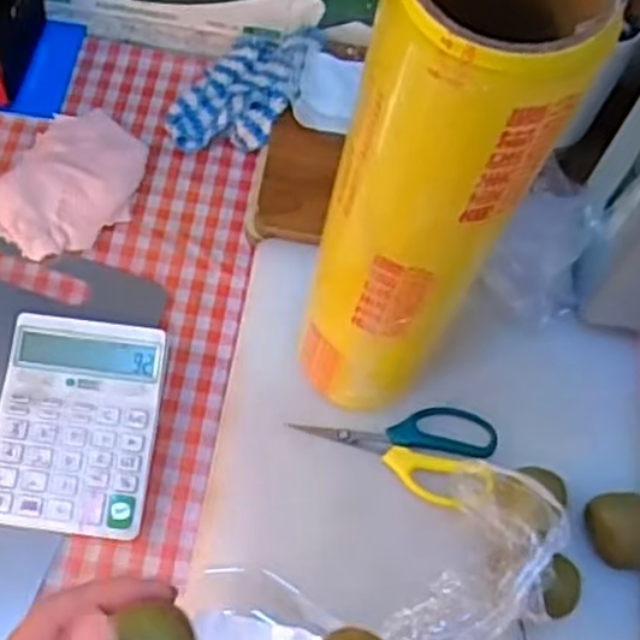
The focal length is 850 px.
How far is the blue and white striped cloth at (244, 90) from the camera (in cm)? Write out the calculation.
Edge pixels: (188, 152), (316, 28)
Actual span ≈ 16.6 cm
Span in the image = √((316 − 188)² + (152 − 28)²) = 178 px
Depth = focal length × actual span / span in the image = 850 × 16.6 / 178 = 79.3 cm
